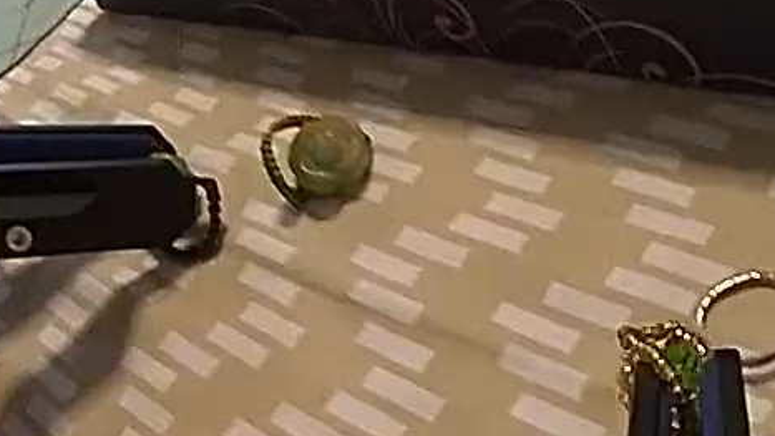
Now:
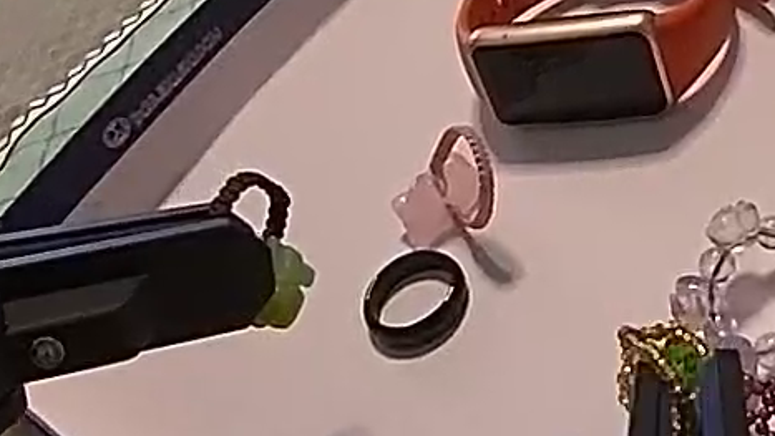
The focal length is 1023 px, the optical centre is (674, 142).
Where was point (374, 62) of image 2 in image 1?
out of view
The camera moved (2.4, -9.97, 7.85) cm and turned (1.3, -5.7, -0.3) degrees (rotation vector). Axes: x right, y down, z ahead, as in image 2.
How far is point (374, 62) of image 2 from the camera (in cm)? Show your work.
Match in image 1: out of view, so can't triangulate
Estimated depth ≈ 27.4 cm
